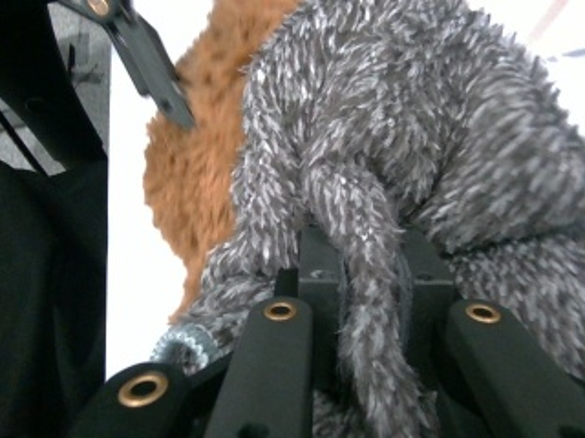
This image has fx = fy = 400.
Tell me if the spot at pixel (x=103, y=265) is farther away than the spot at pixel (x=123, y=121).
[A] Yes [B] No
A
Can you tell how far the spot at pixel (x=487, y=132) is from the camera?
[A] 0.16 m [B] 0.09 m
B
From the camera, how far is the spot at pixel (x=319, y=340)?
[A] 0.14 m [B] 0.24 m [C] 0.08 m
C
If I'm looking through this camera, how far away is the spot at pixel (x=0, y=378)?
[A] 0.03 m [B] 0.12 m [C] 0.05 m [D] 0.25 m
D
